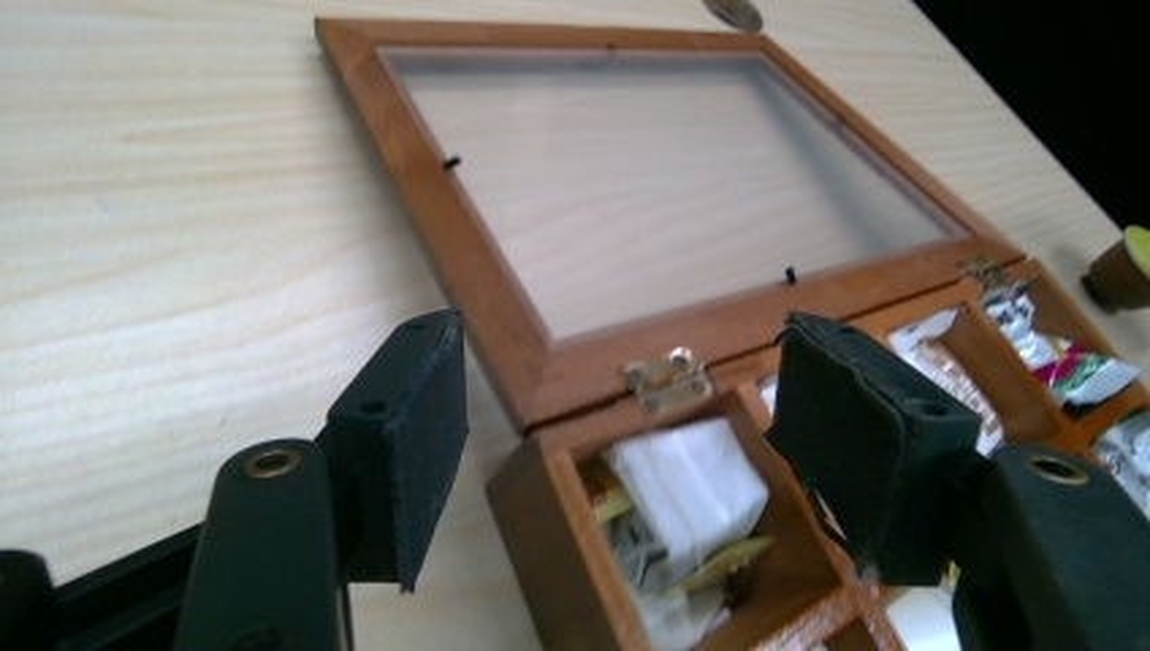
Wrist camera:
### Which is it for the lid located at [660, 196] to reach the brass hinge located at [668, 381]: farther from the camera, or closer to it?
Closer

### Is the brass hinge narrow enough to fit between gripper fingers that open to 4 centimetres?
Yes

### Which direction on screen, down or up, brings the lid to the brass hinge?
Down

